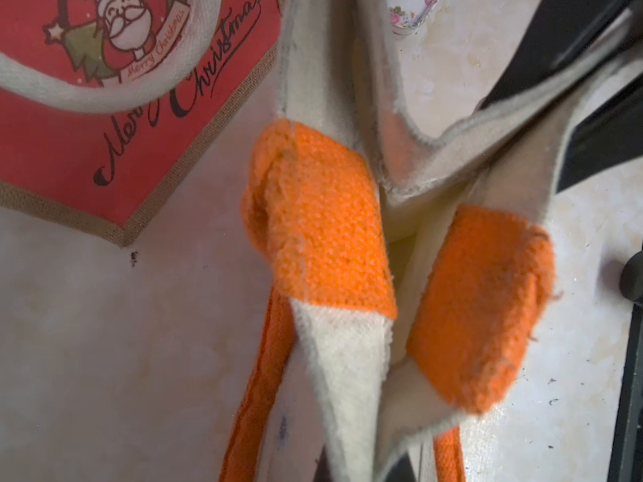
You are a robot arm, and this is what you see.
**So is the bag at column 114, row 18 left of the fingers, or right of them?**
That's left.

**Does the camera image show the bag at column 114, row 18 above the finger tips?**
Yes.

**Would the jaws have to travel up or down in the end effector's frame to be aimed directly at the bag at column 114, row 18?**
It's up.

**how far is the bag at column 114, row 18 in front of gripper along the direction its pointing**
Something like 7.1 inches.

